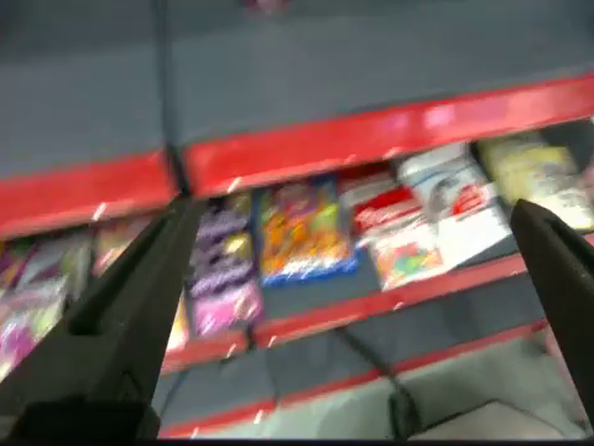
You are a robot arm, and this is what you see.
Query: whats closer to the camera pixel (319,84) or pixel (328,257)
Answer in a sentence.
Result: Looking at pixel (319,84) and pixel (328,257), what sits nearer the lens is pixel (319,84).
Query: What's the 3D distance pixel (105,58) to the shelf at (428,124)? Answer in a sentence.
Result: distance from pixel (105,58) to the shelf at (428,124) is roughly 28.6 centimeters
Query: How much is the distance from pixel (328,257) to pixel (271,167)? Answer in a sentence.
Result: The actual distance between pixel (328,257) and pixel (271,167) is close to 35.2 centimeters.
Query: How far back from the lens is the shelf at (428,124)? Answer in a sentence.
Result: The distance between the lens and the shelf at (428,124) is 32.9 centimeters.
Query: From this vantage point, how far off is pixel (496,265)? Answer in a sentence.
Result: Pixel (496,265) has a depth from the camera of 67.9 centimeters.
Query: depth of pixel (105,58)
Answer in a sentence.
Result: Pixel (105,58) sits 37.1 centimeters from the camera.
